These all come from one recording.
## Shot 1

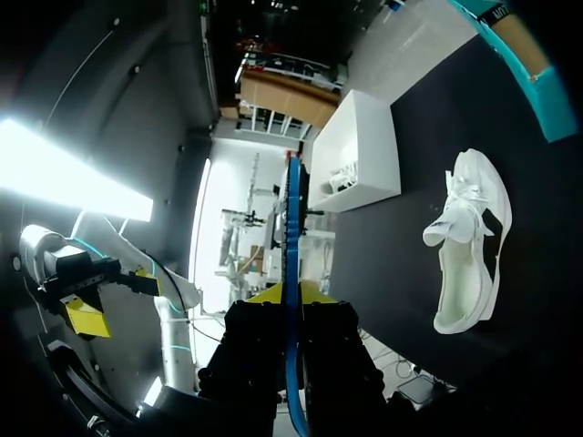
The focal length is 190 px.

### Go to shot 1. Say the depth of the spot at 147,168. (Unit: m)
~2.947 m

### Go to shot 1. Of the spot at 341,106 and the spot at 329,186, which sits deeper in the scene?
The spot at 329,186

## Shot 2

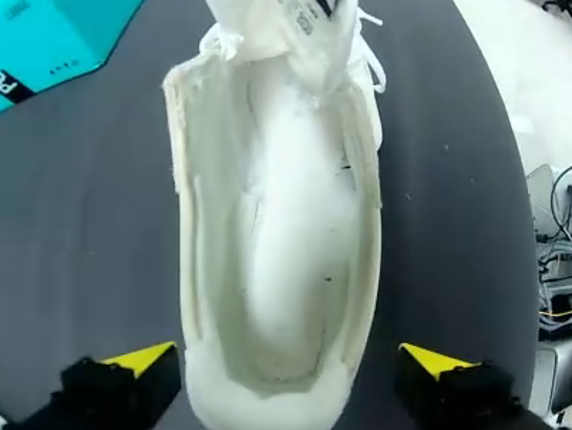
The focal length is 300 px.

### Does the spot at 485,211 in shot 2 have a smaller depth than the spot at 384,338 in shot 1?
Yes

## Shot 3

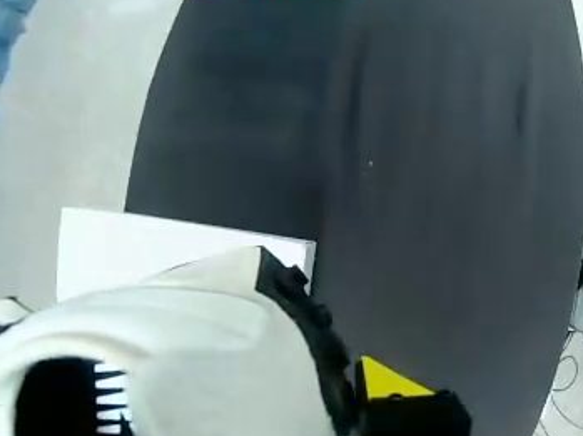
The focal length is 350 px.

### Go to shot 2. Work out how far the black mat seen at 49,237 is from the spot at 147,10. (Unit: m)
~0.300 m

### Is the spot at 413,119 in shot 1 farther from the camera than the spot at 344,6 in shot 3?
No

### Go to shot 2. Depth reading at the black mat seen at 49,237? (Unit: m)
~0.208 m

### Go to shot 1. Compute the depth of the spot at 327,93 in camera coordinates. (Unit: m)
~2.982 m

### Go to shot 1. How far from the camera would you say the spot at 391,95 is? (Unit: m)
~1.596 m

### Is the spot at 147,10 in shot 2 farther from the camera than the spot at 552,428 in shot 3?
No

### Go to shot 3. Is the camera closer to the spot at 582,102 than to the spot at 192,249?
No

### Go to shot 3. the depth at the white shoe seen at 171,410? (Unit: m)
~0.061 m

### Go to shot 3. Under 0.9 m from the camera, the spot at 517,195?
Yes

